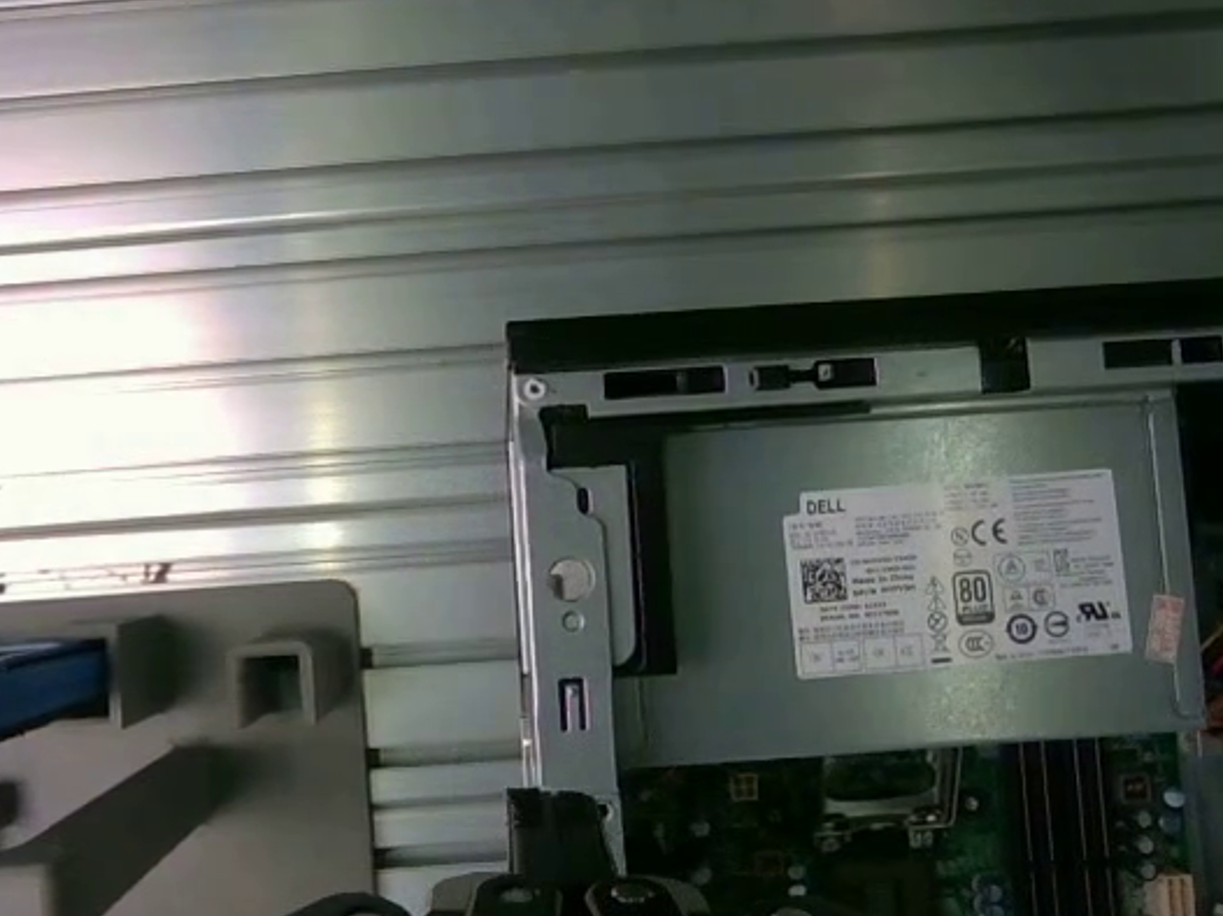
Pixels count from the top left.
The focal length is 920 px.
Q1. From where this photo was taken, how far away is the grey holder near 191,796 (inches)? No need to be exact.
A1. 14 inches

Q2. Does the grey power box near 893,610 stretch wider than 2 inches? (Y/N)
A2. Y

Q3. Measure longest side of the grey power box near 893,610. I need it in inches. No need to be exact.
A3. 5 inches

